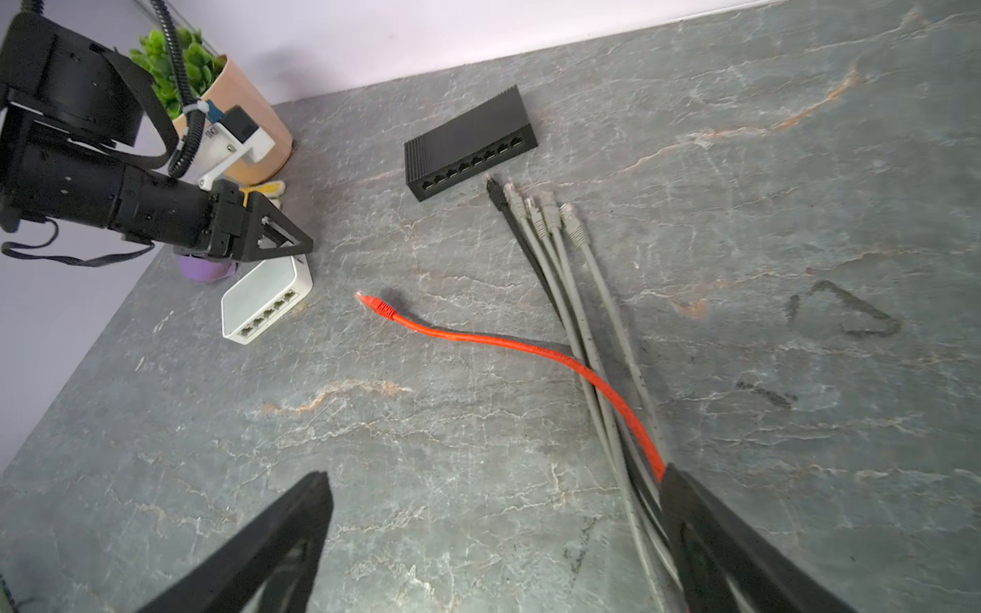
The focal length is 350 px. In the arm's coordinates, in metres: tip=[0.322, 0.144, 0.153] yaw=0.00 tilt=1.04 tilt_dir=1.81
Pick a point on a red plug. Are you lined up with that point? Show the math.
Red plug: pixel (373, 303)
Going straight down, the gripper lands at: (578, 499)
Offset right in the picture ≈ -0.159 m
Offset up in the picture ≈ 0.144 m
Picture right, in the arm's axes = (cos(yaw), sin(yaw)) = (cos(0.00), sin(0.00)) = (1.000, 0.000)
Picture up, in the arm's axes = (-sin(yaw), cos(yaw)) = (0.000, 1.000)
Move = offset right * picture right + offset up * picture up = -0.159 * (1.000, 0.000) + 0.144 * (0.000, 1.000) = (-0.159, 0.144) m
Target = tip + move = (0.322, 0.144) + (-0.159, 0.144) = (0.163, 0.288) m
Distance to move = sqrt((-0.159)^2 + 0.144^2) = 0.215 m
Lined up (within 0.02 m)? 0.215 >= 0.02, so no
